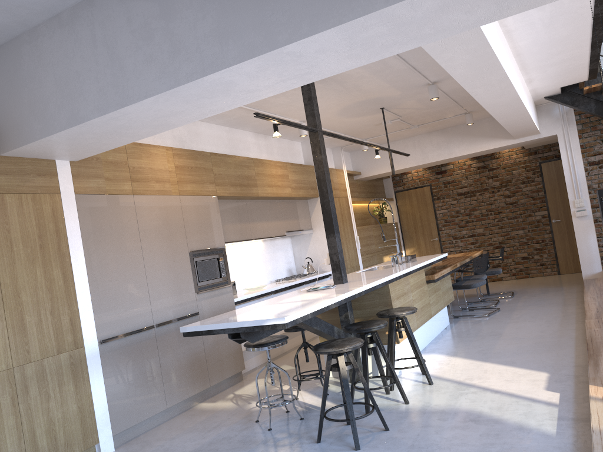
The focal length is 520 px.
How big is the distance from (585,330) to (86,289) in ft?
15.4

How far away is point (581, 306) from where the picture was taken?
21.2 feet

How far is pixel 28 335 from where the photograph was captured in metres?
3.53

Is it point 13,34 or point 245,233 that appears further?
point 245,233

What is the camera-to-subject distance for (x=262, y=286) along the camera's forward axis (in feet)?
21.7

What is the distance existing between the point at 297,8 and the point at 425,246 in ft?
29.1

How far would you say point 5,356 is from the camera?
337cm

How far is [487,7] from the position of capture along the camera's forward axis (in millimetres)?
2419

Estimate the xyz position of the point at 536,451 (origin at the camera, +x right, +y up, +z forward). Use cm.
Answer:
(127, -118, 283)

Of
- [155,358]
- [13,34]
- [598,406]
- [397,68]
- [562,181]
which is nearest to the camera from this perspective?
[598,406]

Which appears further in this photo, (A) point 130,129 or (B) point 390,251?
(B) point 390,251

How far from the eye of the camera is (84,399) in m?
3.82

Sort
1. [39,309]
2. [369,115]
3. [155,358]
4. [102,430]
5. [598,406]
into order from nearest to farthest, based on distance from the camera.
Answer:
1. [598,406]
2. [39,309]
3. [102,430]
4. [155,358]
5. [369,115]

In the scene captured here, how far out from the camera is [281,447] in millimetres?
3487

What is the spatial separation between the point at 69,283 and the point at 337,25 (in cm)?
275

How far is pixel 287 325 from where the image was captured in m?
3.10

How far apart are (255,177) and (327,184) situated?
1.80 meters

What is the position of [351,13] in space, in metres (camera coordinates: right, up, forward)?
(0.22, 0.98, 2.31)

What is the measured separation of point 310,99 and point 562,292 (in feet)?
17.2

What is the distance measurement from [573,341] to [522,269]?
533 centimetres

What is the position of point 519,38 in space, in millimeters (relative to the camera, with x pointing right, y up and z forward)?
(2007, 1804, 4816)

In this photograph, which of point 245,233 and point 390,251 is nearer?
point 245,233

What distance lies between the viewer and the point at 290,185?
7.11 meters
